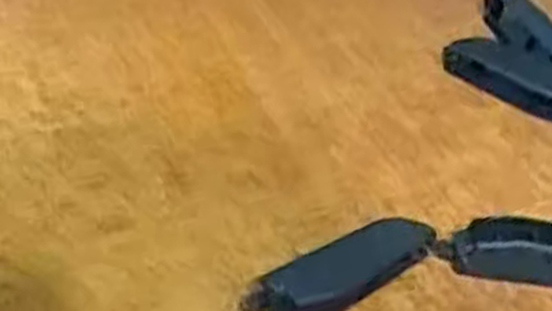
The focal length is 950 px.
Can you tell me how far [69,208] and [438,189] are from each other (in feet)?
0.484

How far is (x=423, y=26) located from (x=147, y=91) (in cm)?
14.7

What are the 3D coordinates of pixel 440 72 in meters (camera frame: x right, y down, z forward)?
(0.077, -0.039, 0.450)

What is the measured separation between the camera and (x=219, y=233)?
349 mm

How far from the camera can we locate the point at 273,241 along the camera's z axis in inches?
13.88

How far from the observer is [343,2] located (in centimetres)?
48.7

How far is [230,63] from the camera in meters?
0.431

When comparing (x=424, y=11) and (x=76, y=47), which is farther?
(x=424, y=11)

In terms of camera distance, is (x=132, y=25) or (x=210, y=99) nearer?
(x=210, y=99)

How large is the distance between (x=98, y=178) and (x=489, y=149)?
0.165 m

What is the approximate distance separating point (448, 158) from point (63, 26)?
188 millimetres

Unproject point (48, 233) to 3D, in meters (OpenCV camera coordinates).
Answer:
(-0.083, 0.028, 0.339)

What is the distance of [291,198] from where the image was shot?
0.372 metres

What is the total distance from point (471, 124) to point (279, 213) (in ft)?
0.348

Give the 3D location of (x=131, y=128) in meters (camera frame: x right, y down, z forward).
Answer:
(-0.060, -0.011, 0.393)

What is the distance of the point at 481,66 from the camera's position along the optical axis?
44.8cm

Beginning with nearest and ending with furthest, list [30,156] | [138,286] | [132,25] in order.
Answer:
1. [138,286]
2. [30,156]
3. [132,25]

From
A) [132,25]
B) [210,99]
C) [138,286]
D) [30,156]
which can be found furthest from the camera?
[132,25]

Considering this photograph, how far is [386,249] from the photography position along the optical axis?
1.092 ft

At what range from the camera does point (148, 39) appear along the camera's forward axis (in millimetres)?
440

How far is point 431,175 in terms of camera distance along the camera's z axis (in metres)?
0.391

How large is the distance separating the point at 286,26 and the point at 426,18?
72 millimetres

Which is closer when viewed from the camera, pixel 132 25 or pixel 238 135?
pixel 238 135
